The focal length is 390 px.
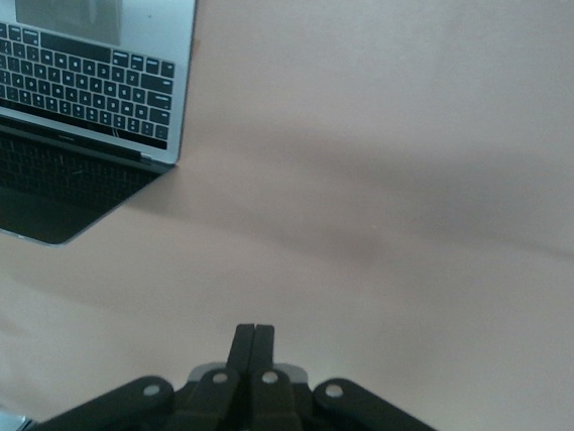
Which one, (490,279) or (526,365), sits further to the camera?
(526,365)

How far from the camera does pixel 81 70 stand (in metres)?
0.457

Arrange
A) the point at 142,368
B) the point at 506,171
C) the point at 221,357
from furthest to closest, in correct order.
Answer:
the point at 142,368
the point at 221,357
the point at 506,171

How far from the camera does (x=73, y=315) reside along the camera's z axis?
612mm

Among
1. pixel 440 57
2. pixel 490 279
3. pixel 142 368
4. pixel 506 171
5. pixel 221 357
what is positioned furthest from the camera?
pixel 142 368

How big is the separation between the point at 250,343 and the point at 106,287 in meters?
0.510

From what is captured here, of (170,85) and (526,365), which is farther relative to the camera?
(526,365)

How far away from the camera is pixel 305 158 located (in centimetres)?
45.6

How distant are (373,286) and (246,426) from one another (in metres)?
0.400

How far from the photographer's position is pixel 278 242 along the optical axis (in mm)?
501

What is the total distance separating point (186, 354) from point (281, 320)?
0.562 ft

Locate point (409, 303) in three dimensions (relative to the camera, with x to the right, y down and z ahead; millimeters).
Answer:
(155, 112, 500)

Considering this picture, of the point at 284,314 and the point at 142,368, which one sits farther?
the point at 142,368

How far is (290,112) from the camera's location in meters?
0.440

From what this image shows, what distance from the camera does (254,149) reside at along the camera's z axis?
18.22 inches

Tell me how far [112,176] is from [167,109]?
0.331ft

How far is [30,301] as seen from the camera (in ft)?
2.027

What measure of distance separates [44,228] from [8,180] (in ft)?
0.347

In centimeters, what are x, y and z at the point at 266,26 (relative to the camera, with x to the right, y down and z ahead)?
(-2.2, -20.2, 41.2)

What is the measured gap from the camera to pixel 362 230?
0.475 metres

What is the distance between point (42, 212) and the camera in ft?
1.106

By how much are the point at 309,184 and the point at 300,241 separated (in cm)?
7.7

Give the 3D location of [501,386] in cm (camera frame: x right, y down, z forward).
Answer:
(28.4, 22.5, 51.9)
